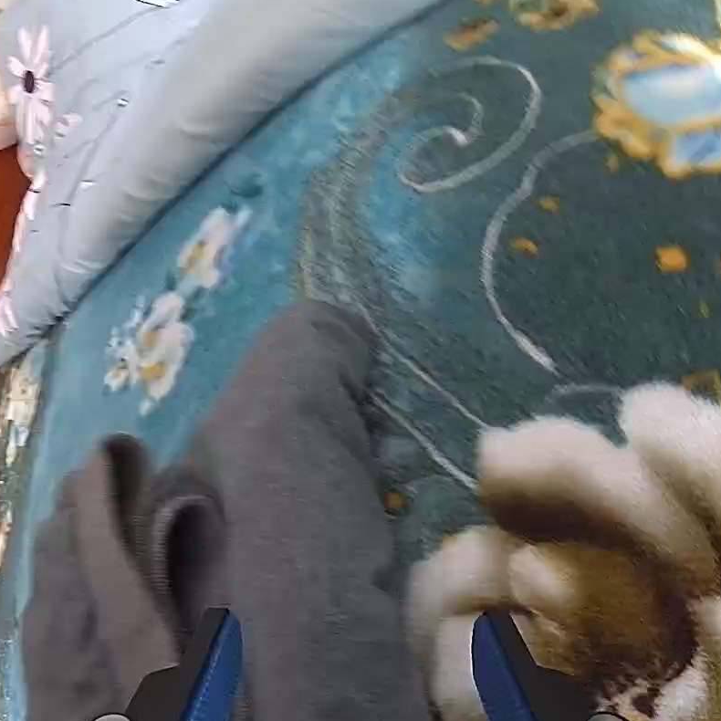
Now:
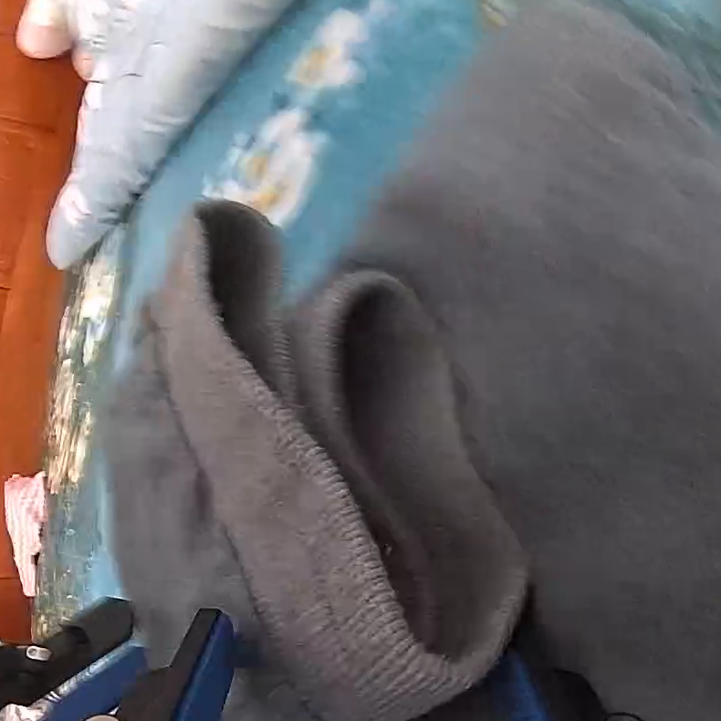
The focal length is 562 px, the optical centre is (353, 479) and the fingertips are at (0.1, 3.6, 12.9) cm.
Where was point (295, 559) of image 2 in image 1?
[135, 667]
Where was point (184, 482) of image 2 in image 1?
[80, 610]
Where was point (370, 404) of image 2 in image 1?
[186, 581]
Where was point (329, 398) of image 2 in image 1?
[164, 576]
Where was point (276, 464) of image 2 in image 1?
[138, 612]
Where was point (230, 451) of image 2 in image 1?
[112, 598]
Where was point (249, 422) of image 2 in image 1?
[125, 583]
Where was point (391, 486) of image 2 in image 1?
[186, 630]
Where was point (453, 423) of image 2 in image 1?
[227, 600]
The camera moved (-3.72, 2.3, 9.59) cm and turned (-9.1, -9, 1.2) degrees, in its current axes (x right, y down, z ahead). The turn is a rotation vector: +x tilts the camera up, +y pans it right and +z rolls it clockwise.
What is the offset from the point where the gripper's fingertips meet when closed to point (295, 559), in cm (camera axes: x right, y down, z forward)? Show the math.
Same point in image 1: (135, 667)
Lens distortion: too large to triangulate
Estimated depth ≈ 10.7 cm
Right of the camera = (x - centre x) × depth / focal length = (295 - 353) × 10.7 / 562 = -1.1 cm
Down from the camera = (y - centre y) × depth / focal length = (559 - 479) × 10.7 / 562 = 1.5 cm
Offset = (right, down, depth) - fingertips = (-1.1, 1.5, 10.7) - (0.1, 3.6, 12.9) = (-1.2, -2.1, -2.2) cm
Between the fingers? no
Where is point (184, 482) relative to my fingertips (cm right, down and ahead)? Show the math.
Same point in image 1: (80, 610)
Lens distortion: too large to triangulate
Estimated depth ≈ 13.2 cm
Right of the camera = (x - centre x) × depth / focal length = (184 - 353) × 13.2 / 562 = -4.0 cm
Down from the camera = (y - centre y) × depth / focal length = (482 - 479) × 13.2 / 562 = 0.1 cm
Offset = (right, down, depth) - fingertips = (-4.0, 0.1, 13.2) - (0.1, 3.6, 12.9) = (-4.1, -3.5, 0.3) cm
Between the fingers? no
